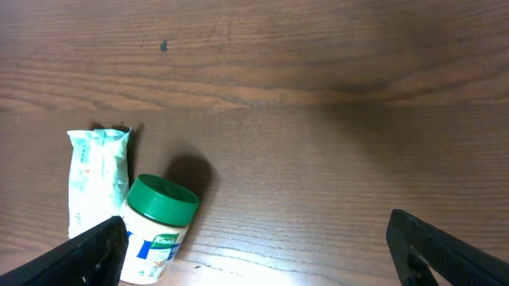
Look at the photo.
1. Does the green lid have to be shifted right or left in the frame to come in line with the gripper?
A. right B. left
A
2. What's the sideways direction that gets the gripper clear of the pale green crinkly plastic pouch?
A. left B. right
B
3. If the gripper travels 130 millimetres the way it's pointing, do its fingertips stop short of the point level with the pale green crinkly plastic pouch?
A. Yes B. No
A
